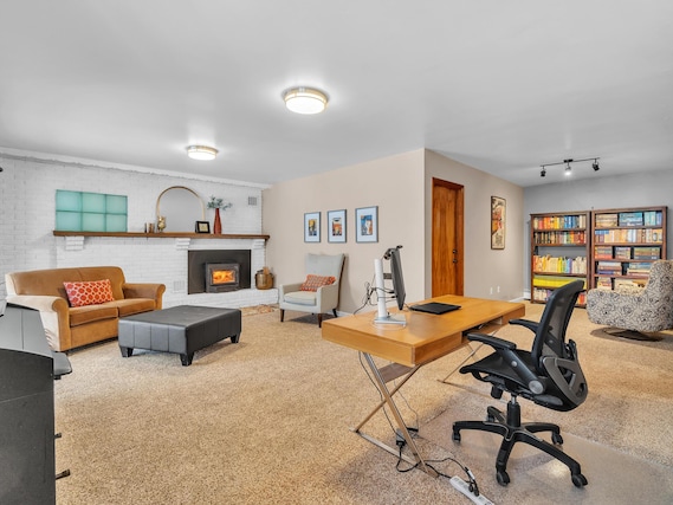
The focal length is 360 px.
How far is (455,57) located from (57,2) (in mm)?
2278

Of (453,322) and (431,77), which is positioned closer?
(453,322)

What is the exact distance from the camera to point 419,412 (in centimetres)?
238

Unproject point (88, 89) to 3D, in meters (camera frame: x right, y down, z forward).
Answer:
(-1.94, -1.28, 2.82)

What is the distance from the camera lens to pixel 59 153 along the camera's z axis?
15.4 ft

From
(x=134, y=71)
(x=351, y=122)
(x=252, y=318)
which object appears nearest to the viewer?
(x=134, y=71)

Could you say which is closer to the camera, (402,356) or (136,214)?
(402,356)

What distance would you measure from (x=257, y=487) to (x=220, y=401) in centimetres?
102

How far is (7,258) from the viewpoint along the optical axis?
15.2 feet

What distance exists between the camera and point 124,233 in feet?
17.6

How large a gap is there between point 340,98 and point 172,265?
4342 mm

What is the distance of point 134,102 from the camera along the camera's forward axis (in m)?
3.08

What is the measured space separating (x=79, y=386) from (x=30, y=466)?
188 cm

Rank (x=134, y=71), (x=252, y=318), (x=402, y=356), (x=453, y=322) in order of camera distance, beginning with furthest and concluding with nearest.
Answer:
(x=252, y=318), (x=134, y=71), (x=453, y=322), (x=402, y=356)

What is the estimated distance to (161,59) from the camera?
2393mm

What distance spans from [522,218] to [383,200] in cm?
361

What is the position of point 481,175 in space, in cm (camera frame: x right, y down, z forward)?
(236, -124, 576)

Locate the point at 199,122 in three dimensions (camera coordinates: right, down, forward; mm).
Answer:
(-1370, -1302, 3586)

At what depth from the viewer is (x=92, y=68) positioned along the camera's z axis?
250cm

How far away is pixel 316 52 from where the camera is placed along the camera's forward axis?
230 cm

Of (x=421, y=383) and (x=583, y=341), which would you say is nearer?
(x=421, y=383)

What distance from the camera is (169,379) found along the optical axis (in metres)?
3.02

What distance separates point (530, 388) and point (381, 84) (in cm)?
228
